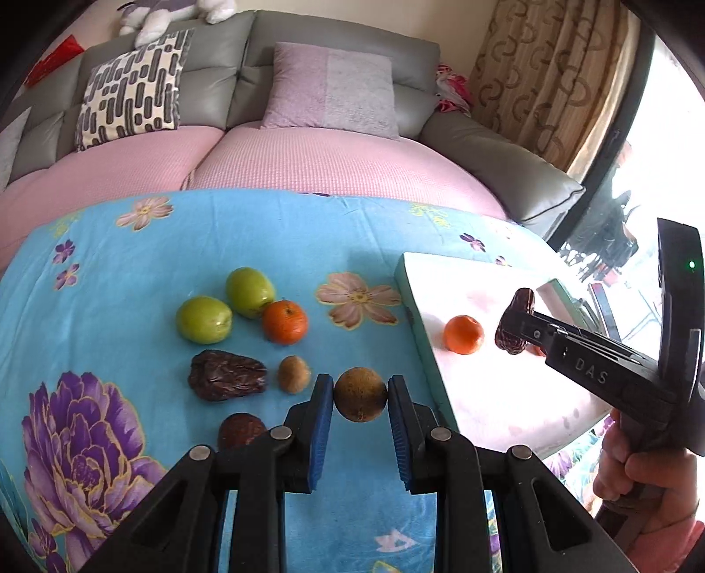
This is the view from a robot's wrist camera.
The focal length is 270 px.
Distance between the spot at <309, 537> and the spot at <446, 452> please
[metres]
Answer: 0.127 m
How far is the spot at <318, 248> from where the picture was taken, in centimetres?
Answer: 29.4 cm
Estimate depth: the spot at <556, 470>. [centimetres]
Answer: 18.0 cm
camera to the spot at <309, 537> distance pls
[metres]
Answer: 0.122 m
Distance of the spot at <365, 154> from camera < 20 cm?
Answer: no
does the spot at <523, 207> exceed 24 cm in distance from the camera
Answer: yes
